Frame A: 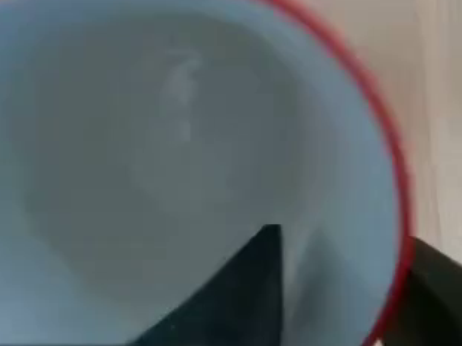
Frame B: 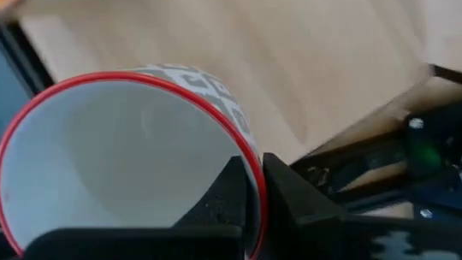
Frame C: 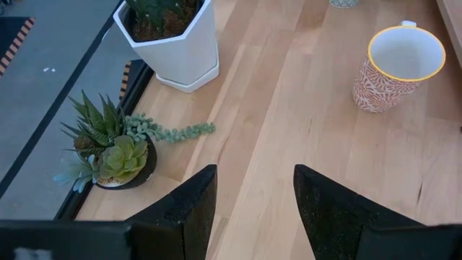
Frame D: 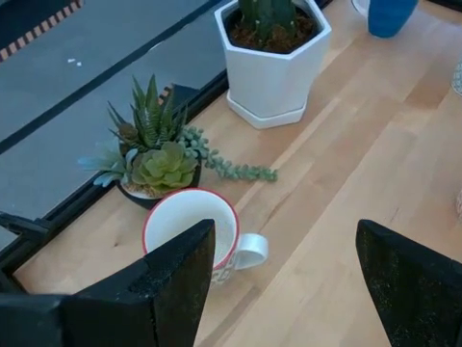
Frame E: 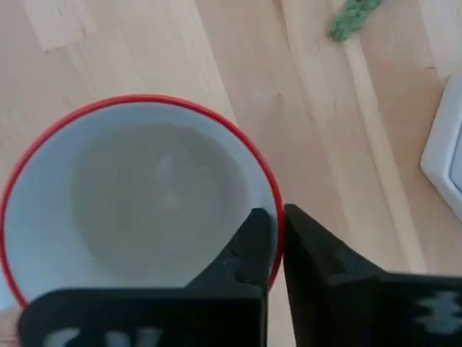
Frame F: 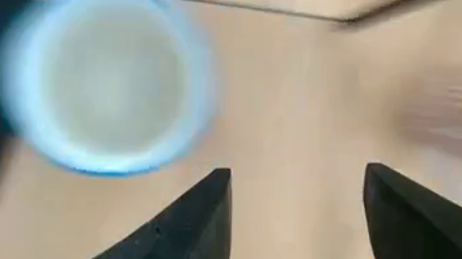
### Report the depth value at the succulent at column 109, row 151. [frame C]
Roughly 0.310 metres.

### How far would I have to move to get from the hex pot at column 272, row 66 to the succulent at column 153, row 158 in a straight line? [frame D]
Roughly 0.169 metres.

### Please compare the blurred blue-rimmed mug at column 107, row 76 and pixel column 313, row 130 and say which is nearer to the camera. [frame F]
The blurred blue-rimmed mug at column 107, row 76.

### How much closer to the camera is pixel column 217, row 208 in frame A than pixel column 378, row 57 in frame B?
0.038 metres.

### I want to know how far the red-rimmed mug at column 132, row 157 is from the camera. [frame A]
Roughly 0.154 metres.

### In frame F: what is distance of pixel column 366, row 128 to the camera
Roughly 0.363 metres.

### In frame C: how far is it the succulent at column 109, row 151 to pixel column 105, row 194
Roughly 0.108 metres.

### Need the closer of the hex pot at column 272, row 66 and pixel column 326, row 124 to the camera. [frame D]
The hex pot at column 272, row 66.

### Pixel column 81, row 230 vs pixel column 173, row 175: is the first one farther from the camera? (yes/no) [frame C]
No.

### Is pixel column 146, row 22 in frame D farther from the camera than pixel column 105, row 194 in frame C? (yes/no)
Yes.

